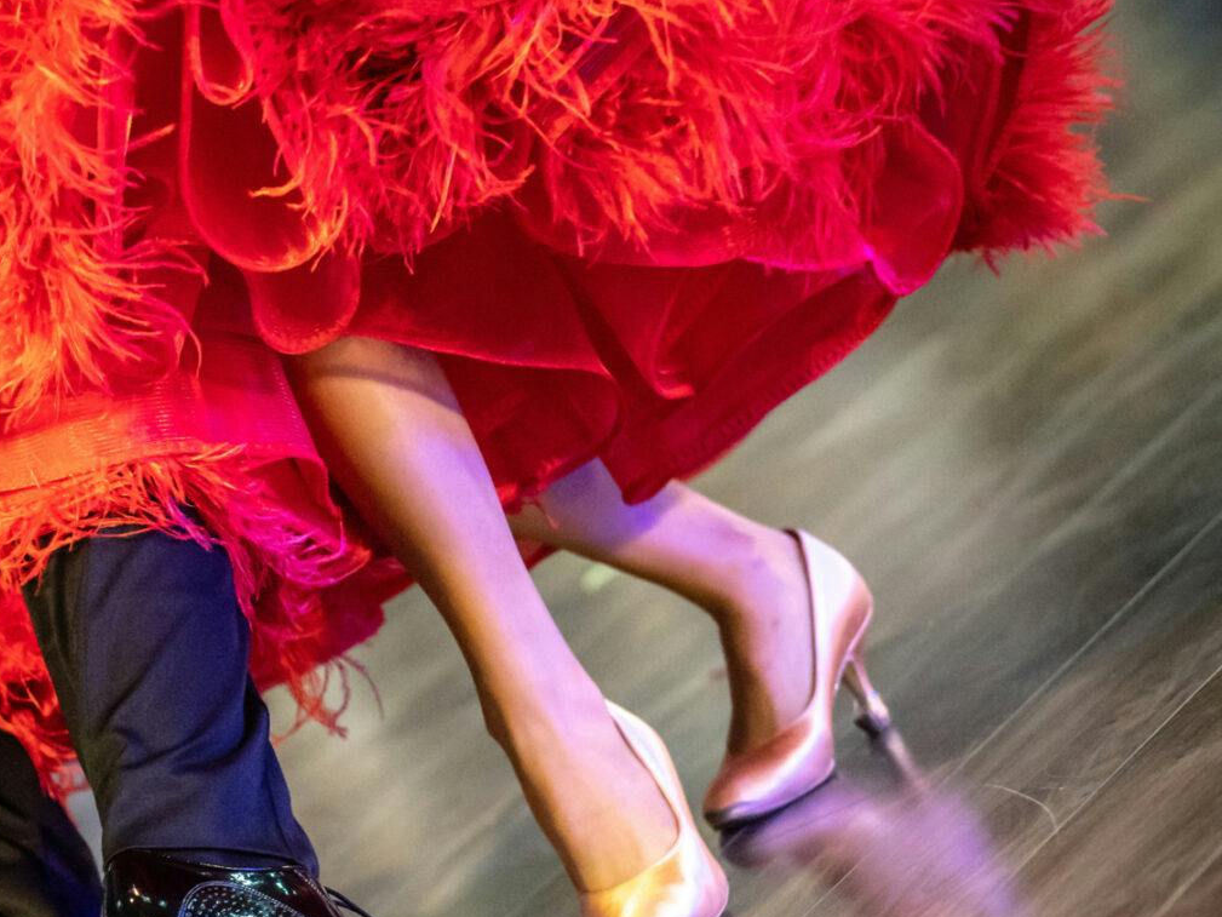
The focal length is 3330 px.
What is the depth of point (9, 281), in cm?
171.4
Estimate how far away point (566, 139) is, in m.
1.778
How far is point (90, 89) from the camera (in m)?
1.674
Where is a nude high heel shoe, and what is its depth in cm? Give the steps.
Pixel: (818, 721)
Edges: (750, 821), (859, 576)
Span in pixels = √((859 − 750)² + (821 − 576)²) = 268 px
True span ≈ 16.2 cm
Depth = focal length × true span ÷ span in pixels = 3330 × 16.2 ÷ 268 = 201.3 cm
